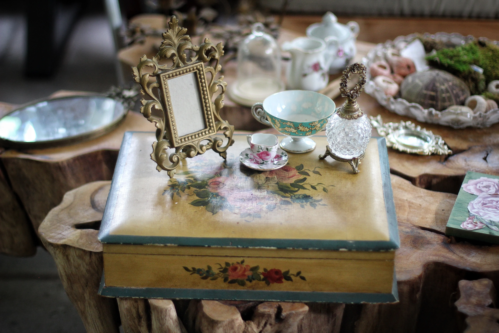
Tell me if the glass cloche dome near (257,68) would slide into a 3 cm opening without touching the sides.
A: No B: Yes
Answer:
A
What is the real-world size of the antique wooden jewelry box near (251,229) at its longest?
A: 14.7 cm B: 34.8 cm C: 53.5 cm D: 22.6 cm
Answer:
B
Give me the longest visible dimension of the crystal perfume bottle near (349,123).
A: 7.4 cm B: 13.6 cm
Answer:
B
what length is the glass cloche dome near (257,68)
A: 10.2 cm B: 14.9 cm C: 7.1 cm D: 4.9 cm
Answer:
B
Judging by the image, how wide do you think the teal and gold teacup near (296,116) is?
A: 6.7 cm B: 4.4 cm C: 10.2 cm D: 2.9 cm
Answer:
C
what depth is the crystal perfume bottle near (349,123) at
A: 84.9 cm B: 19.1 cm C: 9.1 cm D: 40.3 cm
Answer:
A
